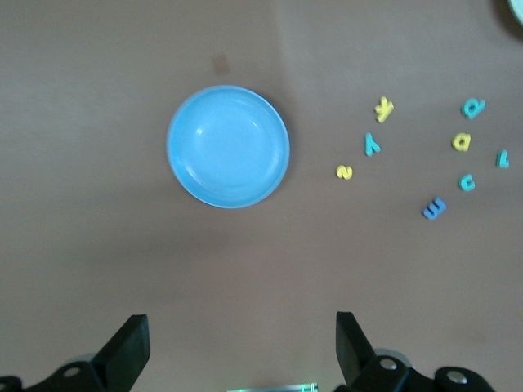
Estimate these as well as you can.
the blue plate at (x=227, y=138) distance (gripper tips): 40.3cm
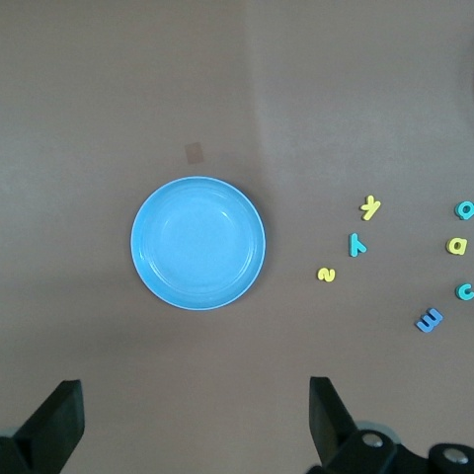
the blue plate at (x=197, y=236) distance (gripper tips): 42.1cm
